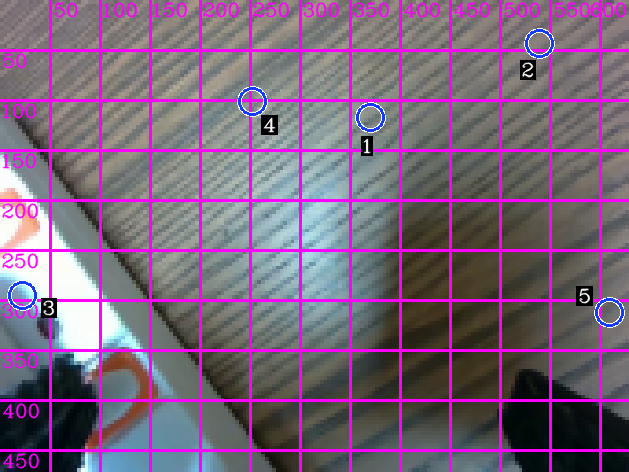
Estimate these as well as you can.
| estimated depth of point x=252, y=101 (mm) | 121 |
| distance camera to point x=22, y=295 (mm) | 107 |
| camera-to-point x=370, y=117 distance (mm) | 115 |
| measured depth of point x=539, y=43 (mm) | 108 |
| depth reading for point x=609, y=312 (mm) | 105 |
